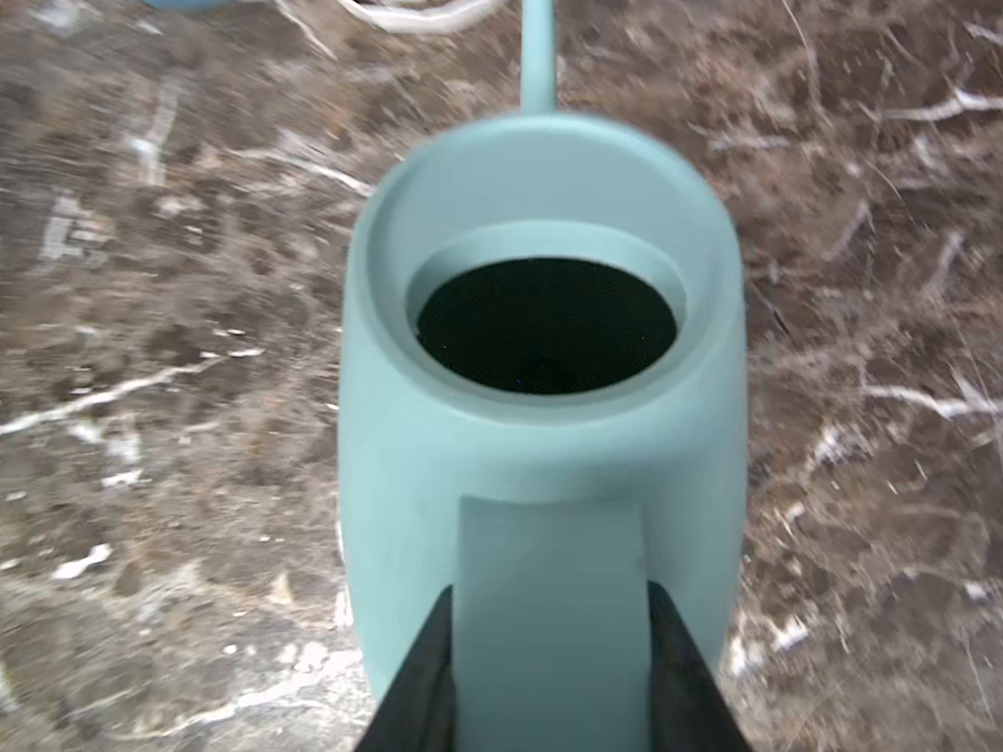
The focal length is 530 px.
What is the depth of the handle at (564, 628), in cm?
7.0
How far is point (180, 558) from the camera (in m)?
0.285
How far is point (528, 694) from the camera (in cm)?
6.5
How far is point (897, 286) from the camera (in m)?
0.297
